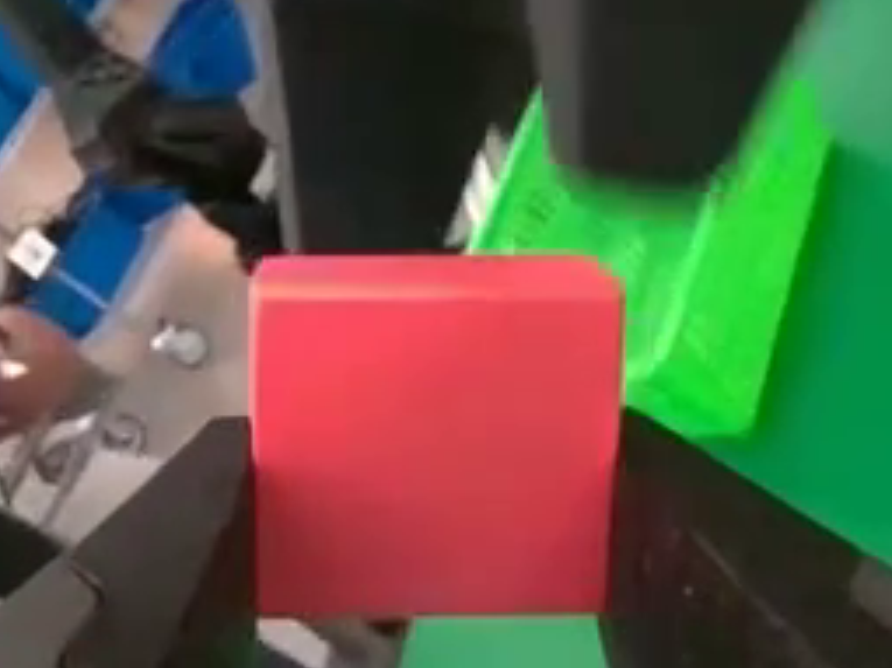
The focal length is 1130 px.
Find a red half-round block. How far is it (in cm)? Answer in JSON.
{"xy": [435, 361], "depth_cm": 9.6}
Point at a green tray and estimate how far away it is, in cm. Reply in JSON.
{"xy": [697, 246], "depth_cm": 32.4}
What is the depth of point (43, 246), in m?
2.83
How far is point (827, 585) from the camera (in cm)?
7.0
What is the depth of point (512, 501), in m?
0.10
